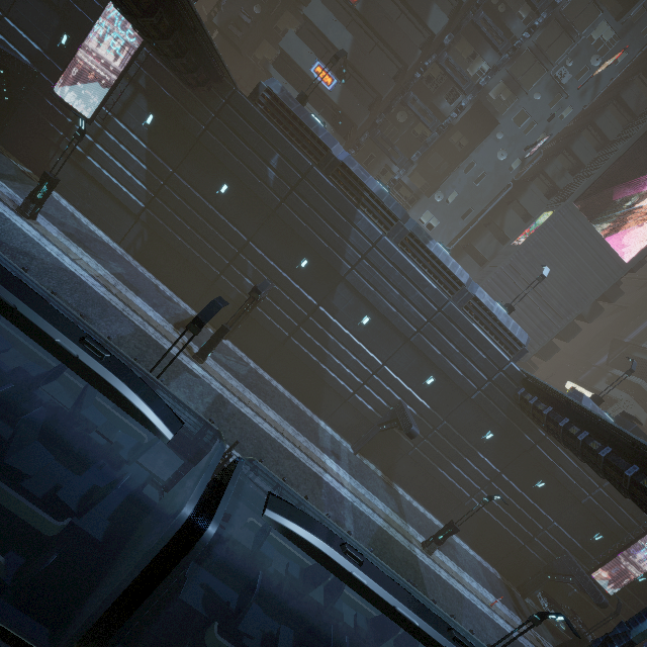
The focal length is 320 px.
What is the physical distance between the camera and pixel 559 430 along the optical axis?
1752cm

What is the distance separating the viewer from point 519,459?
2336 centimetres

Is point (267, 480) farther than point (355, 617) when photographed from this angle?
Yes

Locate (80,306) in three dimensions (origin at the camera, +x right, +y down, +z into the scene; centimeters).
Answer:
(-1033, -71, 1374)

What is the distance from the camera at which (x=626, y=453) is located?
14117mm

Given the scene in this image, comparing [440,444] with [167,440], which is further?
[440,444]

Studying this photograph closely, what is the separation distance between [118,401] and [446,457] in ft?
77.4

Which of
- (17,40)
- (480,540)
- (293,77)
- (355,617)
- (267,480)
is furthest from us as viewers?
(293,77)

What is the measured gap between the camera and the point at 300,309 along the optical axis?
21.2 metres

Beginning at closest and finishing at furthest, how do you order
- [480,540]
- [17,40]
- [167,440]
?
1. [167,440]
2. [17,40]
3. [480,540]

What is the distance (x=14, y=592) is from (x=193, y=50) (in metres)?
20.3

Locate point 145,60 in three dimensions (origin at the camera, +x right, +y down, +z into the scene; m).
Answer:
(-10.09, -14.89, 18.30)

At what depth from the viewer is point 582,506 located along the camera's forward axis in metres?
24.1

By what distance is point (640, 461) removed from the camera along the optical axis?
1346 cm

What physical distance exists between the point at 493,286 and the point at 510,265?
7.98ft

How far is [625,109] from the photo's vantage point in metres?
31.2

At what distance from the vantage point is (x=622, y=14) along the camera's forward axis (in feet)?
96.1

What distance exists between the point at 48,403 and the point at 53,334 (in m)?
2.06

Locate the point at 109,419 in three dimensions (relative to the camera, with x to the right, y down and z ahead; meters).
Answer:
(-4.28, 1.91, 6.47)

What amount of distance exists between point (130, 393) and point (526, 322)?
118 ft

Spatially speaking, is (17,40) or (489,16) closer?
(17,40)

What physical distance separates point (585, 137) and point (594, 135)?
0.81 meters

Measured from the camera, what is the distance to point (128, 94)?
1894 centimetres
